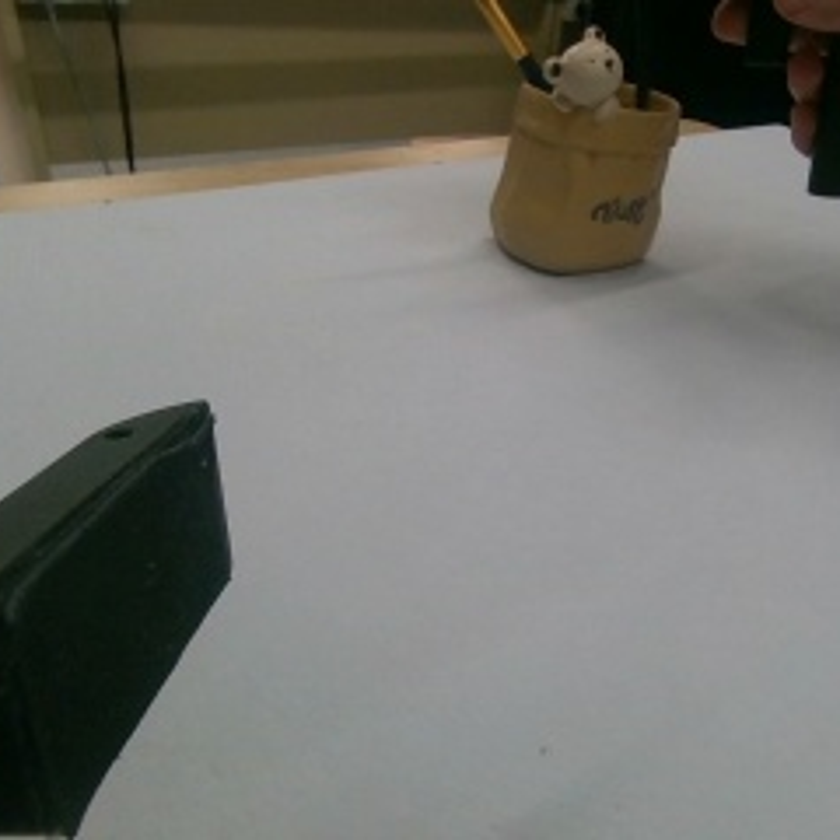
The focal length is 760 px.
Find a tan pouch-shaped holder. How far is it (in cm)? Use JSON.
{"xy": [575, 204], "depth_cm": 34.5}
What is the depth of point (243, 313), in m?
0.299
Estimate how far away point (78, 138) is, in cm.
138.9
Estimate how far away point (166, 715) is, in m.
0.158
